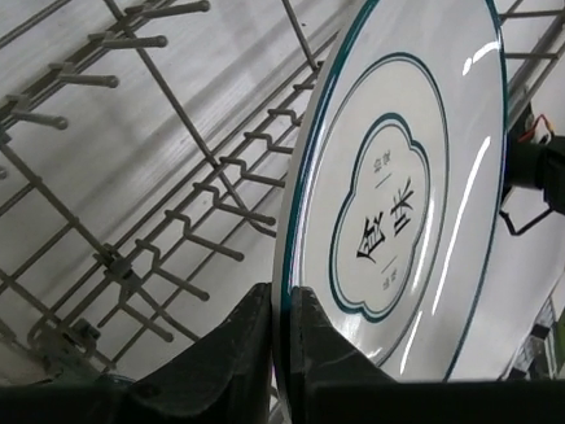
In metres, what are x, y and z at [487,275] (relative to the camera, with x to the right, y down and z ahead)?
(0.309, 0.096, 0.748)

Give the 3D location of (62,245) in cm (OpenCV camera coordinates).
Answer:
(-13.3, 2.1, 30.9)

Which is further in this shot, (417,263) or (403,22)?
(417,263)

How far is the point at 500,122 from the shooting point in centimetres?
25.3

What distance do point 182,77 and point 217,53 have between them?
0.033 meters

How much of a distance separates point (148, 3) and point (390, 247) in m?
0.212

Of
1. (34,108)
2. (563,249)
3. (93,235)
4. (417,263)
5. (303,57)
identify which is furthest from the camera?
(563,249)

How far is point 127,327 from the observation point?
34.9 centimetres

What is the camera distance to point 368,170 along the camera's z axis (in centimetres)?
18.8

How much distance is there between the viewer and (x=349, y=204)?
181mm

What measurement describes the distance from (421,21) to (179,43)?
191 mm

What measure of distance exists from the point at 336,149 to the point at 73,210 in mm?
204

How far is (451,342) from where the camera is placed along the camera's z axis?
26.0 centimetres

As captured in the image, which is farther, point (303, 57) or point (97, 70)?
point (303, 57)

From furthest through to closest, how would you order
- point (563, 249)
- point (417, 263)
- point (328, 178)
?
point (563, 249)
point (417, 263)
point (328, 178)

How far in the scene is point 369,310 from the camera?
0.211 metres

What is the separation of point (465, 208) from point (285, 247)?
0.535 feet

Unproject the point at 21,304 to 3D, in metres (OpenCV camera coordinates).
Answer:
(-0.153, 0.054, 0.299)

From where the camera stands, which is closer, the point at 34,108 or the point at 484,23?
the point at 484,23

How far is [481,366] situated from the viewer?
2.705 feet

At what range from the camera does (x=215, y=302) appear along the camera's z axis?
0.400 meters

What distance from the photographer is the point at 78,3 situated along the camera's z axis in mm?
288
